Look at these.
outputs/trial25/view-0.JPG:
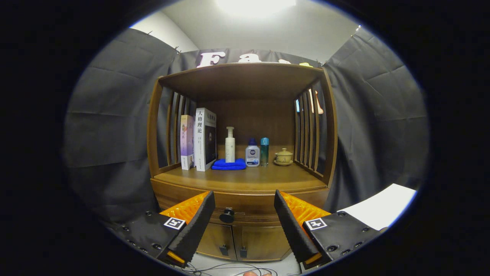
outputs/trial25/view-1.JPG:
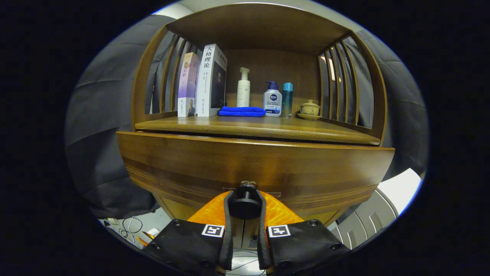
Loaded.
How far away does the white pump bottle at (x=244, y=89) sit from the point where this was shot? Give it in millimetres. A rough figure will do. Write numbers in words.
Three hundred eighty-two millimetres
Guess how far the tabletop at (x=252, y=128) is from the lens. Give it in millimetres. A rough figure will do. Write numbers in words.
One hundred seventy-nine millimetres
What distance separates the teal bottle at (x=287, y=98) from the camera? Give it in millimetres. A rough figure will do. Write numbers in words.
Three hundred ninety millimetres
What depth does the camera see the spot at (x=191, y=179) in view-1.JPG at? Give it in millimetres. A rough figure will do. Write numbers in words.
One hundred fifty-nine millimetres
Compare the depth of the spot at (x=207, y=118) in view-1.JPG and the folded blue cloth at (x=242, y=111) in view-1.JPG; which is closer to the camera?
The spot at (x=207, y=118) in view-1.JPG
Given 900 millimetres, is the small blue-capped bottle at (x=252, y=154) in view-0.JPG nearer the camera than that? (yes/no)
Yes
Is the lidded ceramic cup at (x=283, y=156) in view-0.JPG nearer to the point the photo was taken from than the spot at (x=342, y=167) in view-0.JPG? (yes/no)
Yes
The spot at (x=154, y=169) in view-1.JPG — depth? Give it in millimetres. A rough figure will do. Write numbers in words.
One hundred sixty-four millimetres
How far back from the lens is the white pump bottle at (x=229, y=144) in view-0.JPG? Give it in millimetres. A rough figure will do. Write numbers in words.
Five hundred thirty-nine millimetres
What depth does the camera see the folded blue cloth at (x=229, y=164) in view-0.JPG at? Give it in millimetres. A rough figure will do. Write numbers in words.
Four hundred eighty-four millimetres
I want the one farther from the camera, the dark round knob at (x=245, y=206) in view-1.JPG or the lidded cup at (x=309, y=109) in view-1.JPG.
The lidded cup
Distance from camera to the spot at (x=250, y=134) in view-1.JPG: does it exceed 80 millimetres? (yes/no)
Yes
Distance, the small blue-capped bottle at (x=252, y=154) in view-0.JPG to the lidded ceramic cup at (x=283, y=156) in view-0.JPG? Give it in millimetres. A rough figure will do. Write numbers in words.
One hundred forty-two millimetres
